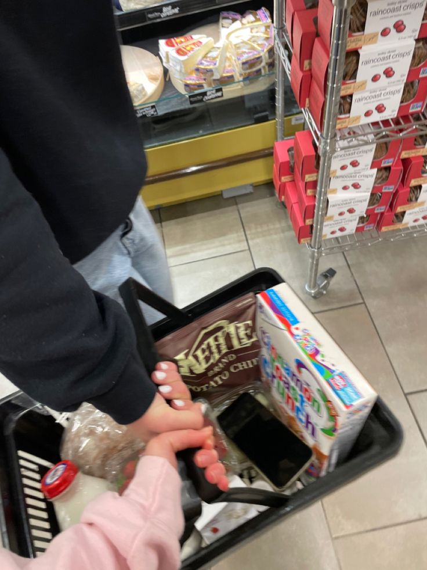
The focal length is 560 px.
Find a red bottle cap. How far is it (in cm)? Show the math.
Pixel: (58, 479)
Opposite edges: (44, 494), (73, 463)
Span in pixels = sqrt((73 - 44)^2 + (494 - 463)^2) = 42 px
Actual span ≈ 5.2 cm
Distance from the camera = focal length * actual span / span in pixels = 560 * 5.2 / 42 = 69.3 cm
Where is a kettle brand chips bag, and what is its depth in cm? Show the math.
Pixel: (216, 350)
Opposite edges: (183, 379), (255, 307)
Span in pixels = sqrt((255 - 183)^2 + (379 - 307)^2) = 102 px
Actual span ≈ 14.8 cm
Distance from the camera = focal length * actual span / span in pixels = 560 * 14.8 / 102 = 81.3 cm
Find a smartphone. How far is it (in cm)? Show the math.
Pixel: (266, 441)
Opposite edges: (230, 405), (298, 476)
Span in pixels = sqrt((298 - 230)^2 + (476 - 405)^2) = 98 px
Actual span ≈ 14.3 cm
Distance from the camera = focal length * actual span / span in pixels = 560 * 14.3 / 98 = 81.7 cm
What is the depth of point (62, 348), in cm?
52.6
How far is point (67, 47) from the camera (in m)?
0.56
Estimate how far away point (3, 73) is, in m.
0.52
